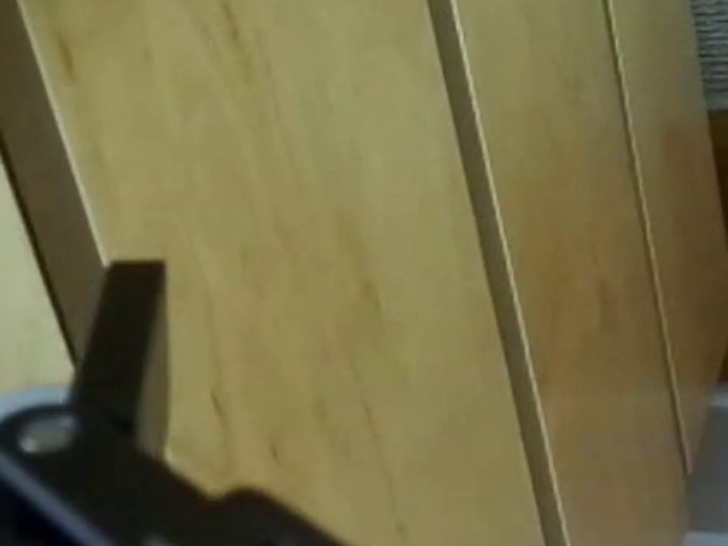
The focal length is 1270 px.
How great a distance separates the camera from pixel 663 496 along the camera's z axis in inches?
28.89

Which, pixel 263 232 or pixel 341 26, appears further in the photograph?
pixel 341 26

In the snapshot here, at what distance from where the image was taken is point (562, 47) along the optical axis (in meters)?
0.586

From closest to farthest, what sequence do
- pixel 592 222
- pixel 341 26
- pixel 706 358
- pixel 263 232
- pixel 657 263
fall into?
pixel 263 232 < pixel 341 26 < pixel 592 222 < pixel 657 263 < pixel 706 358

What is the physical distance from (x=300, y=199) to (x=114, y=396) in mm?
222

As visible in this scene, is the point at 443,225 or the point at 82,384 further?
the point at 443,225

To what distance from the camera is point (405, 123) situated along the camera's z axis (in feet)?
1.352

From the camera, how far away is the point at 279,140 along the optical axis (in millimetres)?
332

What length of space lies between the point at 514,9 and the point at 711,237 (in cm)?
42.8

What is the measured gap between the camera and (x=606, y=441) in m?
0.630

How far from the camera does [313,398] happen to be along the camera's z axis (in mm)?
348

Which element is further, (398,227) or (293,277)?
(398,227)

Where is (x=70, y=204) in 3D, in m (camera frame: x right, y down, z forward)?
(-0.059, -0.014, 0.251)

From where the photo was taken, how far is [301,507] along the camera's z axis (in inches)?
13.42

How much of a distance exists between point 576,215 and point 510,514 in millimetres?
158

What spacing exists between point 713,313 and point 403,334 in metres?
0.549

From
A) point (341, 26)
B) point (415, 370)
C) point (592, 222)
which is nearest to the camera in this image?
point (341, 26)

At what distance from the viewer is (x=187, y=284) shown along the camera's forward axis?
29.0 cm

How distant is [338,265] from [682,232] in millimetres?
500

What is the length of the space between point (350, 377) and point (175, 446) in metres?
0.094

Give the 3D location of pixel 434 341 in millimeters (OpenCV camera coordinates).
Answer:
(23, 23, 433)

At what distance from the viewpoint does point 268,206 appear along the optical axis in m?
0.327

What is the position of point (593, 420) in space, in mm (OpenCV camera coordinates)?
(106, 68, 612)
